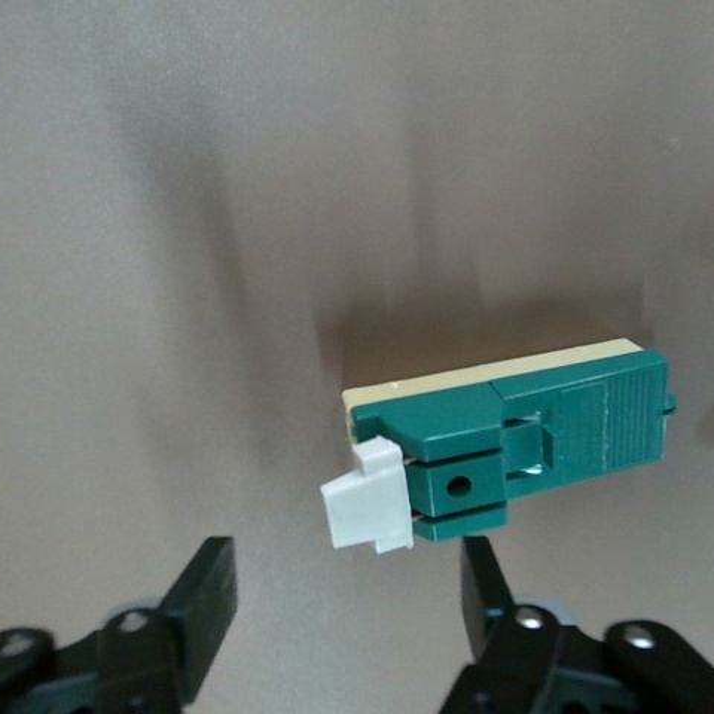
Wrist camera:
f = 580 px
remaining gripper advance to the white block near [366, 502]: 19mm
